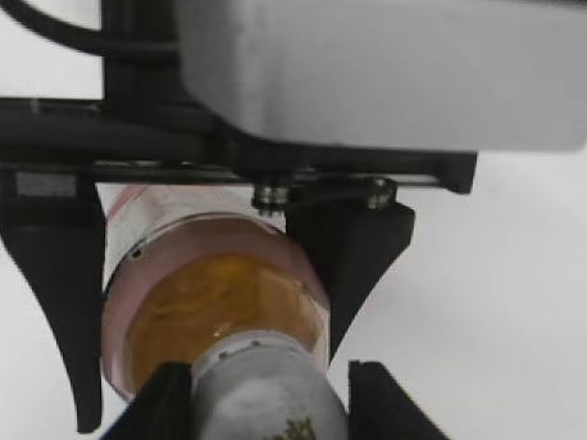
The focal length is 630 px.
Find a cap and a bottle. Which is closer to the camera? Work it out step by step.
Cap: pixel (271, 417), depth ≈ 10.6 cm
Bottle: pixel (212, 291), depth ≈ 14.3 cm
Comparison: 10.6 < 14.3
Closer to the camera: cap
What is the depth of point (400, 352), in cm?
36.0
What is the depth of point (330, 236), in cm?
17.5
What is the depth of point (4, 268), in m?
0.302
